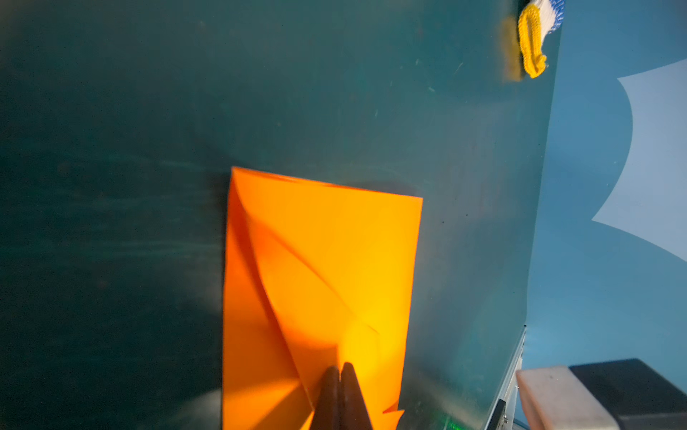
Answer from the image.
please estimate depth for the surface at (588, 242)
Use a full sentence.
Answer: The estimated depth of the surface at (588, 242) from the camera is 43.0 cm.
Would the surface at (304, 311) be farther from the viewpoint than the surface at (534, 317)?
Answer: no
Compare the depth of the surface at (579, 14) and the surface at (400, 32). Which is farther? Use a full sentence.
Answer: Of the surface at (579, 14) and the surface at (400, 32), the more remote from the camera is the surface at (579, 14).
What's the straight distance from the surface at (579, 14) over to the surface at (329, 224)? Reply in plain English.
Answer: Straight-line distance, the surface at (579, 14) to the surface at (329, 224): 55.6 cm.
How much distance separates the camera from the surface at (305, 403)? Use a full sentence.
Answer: The distance from the camera to the surface at (305, 403) is 8.5 cm.
